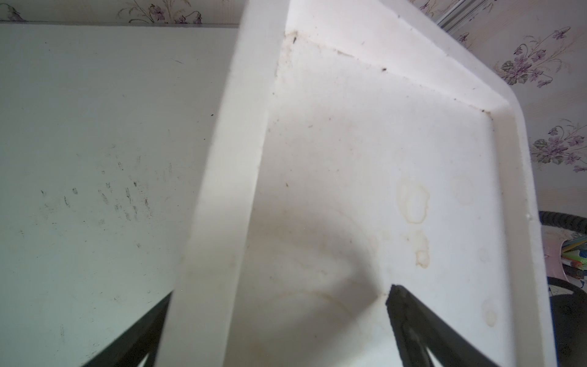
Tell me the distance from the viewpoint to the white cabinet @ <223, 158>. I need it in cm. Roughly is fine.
It's about 7 centimetres away.

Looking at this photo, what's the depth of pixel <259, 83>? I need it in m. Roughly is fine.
Looks like 0.07 metres.

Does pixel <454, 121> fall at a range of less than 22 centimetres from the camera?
Yes

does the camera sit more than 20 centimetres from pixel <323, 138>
No

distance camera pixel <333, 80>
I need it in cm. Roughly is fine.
Roughly 11 centimetres from the viewpoint.

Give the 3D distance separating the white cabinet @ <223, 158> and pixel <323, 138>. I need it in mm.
Looks like 55 millimetres.

